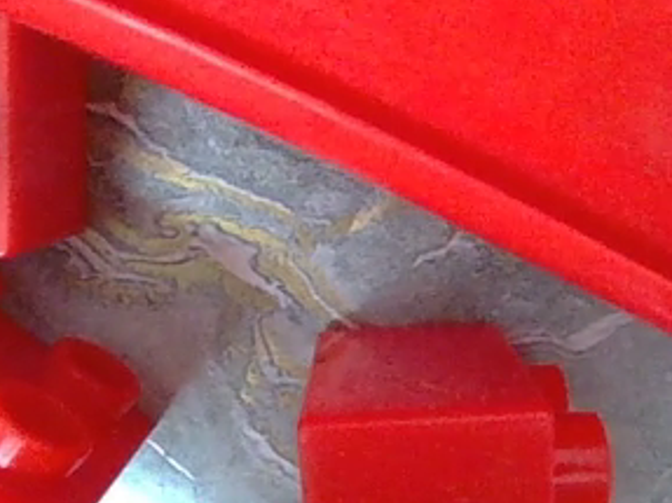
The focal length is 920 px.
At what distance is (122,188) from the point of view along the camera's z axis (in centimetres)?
9.7

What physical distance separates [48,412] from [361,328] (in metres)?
0.033

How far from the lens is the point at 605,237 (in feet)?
0.196

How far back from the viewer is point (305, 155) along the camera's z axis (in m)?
0.096

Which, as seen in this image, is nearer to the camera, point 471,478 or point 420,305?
point 471,478

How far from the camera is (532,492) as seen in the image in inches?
2.60

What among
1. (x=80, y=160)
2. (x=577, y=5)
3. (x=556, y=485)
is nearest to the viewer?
(x=577, y=5)

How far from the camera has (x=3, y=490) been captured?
2.77 inches

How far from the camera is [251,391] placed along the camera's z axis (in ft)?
0.325

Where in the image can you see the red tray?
(635,108)

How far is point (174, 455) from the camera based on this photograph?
10.0 centimetres

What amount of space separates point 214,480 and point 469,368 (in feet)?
0.119

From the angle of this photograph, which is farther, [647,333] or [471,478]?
[647,333]

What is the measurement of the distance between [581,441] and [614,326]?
2.8 cm

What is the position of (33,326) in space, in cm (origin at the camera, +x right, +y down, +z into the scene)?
(-3.1, 0.8, 9.9)

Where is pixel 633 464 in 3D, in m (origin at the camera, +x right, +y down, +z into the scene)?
(0.033, 0.024, 0.098)

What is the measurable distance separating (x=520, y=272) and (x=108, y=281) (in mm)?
43

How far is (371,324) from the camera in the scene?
9.7 centimetres
